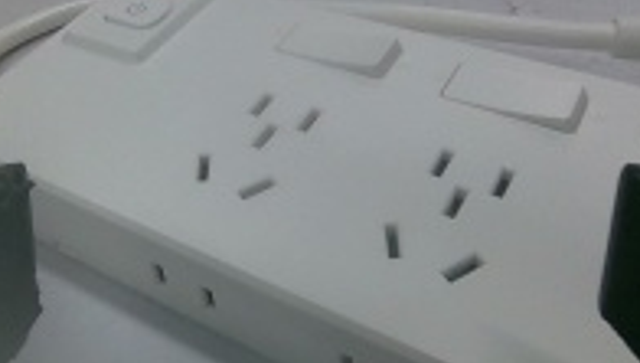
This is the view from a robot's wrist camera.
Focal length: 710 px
Tell me how far into the scene the strip at (380, 188) sits, measured from the camera. No need to be exact.
about 145 millimeters
How far does the spot at (605, 224) lie from the point of view of this shot? No need to be exact.
about 138 millimeters
What distance is the spot at (279, 129) from the camera at? No need to be exact.
about 159 millimeters
